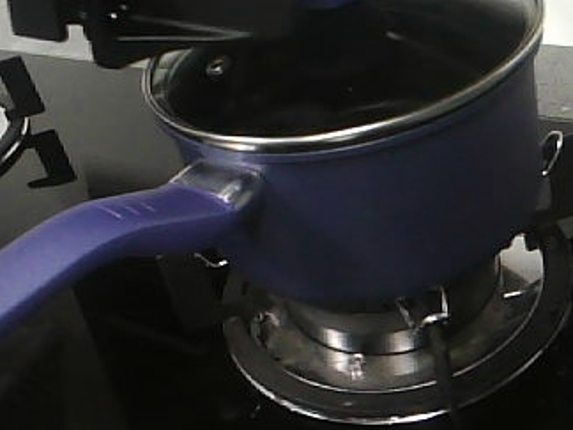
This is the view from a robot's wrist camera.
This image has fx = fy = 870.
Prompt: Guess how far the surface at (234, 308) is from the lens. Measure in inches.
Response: The depth is 18.1 inches.

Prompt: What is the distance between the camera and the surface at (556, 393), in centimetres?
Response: 38.1 centimetres from the camera.

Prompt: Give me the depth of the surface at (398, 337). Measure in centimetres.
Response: 39.5 centimetres, roughly.

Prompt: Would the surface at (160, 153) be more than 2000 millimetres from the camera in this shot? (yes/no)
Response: No

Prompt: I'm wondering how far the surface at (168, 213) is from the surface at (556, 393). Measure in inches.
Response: Estimated: 7.6 inches.

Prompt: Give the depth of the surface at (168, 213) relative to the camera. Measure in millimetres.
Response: It's roughly 304 millimetres from the lens.

